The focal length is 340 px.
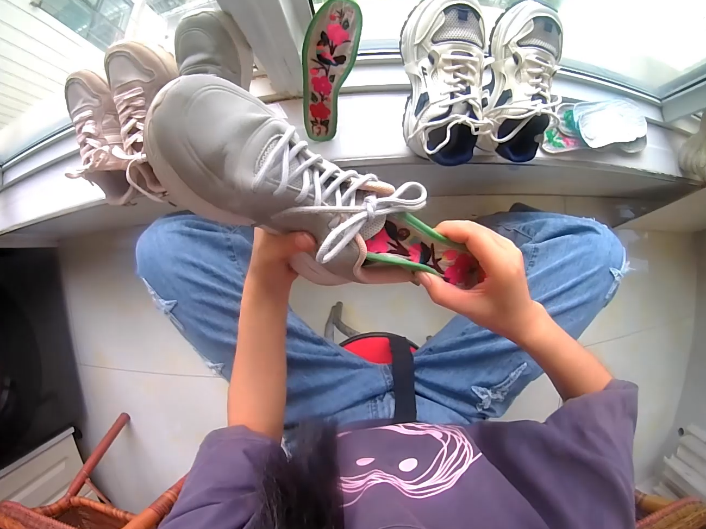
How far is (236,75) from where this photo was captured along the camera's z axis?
12.80 inches

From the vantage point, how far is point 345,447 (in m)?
0.307

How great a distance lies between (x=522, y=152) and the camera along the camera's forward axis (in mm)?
375

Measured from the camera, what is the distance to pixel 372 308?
86.1 cm

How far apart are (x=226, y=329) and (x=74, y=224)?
91.2 centimetres

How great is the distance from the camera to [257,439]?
0.304 metres

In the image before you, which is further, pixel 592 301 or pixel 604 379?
pixel 592 301

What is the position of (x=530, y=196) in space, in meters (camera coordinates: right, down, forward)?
(0.456, -0.174, 0.756)

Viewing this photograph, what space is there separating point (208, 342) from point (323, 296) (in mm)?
426

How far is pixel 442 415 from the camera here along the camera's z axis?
1.341 feet

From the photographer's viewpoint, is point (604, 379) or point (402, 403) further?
point (402, 403)

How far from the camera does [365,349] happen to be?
0.589 meters

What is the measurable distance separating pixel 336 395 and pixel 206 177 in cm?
34.4

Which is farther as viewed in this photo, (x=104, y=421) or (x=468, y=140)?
(x=104, y=421)

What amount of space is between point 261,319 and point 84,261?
0.946 meters

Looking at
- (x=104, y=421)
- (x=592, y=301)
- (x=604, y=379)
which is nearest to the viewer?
(x=604, y=379)

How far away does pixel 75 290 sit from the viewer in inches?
32.77

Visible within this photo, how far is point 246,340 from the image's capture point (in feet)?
1.063

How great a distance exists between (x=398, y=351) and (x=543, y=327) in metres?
0.270

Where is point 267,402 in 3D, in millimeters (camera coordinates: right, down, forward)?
(-91, 150, 332)

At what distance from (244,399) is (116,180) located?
360mm

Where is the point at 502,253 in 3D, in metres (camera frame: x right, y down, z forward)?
(0.107, -0.008, 0.221)

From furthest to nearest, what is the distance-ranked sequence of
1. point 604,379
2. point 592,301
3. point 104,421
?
1. point 104,421
2. point 592,301
3. point 604,379
